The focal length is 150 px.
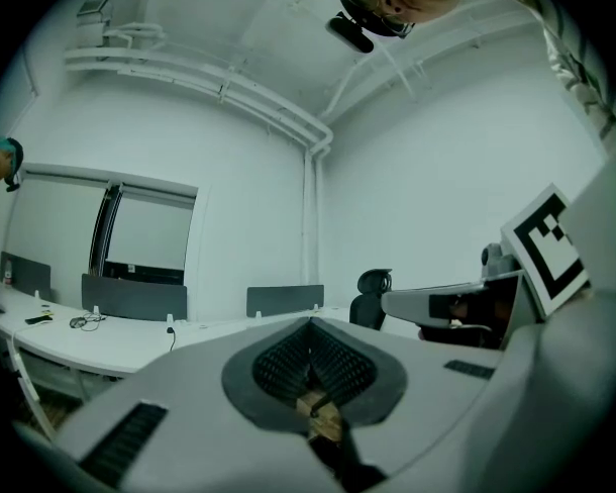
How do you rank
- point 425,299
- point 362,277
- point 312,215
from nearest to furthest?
point 425,299, point 362,277, point 312,215

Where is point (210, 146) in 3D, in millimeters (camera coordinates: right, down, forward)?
(-910, -923, 1128)

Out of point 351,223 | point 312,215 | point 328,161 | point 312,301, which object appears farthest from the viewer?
point 328,161

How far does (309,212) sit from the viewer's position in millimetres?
1709

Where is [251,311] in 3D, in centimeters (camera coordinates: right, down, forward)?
(-43.8, 51.1, 110.7)

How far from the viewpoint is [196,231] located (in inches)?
39.65

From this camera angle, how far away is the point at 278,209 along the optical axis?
60.22 inches

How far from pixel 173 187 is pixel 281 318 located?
4.579ft

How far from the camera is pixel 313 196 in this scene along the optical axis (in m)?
1.891

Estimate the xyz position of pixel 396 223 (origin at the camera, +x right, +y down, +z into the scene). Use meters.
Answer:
(0.822, -0.210, 1.293)

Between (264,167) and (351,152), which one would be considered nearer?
(264,167)

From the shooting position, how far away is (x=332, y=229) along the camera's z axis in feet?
6.068

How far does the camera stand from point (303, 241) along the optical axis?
5.329ft

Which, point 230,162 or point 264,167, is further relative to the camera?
point 264,167

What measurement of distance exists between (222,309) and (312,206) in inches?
57.27

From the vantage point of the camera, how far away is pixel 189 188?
40.03 inches

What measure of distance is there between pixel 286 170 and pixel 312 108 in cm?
121.0

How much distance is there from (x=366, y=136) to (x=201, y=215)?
200.3 cm

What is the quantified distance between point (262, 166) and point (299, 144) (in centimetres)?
77.9

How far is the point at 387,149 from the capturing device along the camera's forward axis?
4.545ft

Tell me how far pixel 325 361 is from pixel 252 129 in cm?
205.1

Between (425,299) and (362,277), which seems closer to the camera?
(425,299)

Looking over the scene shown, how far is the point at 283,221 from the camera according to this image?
5.077 feet
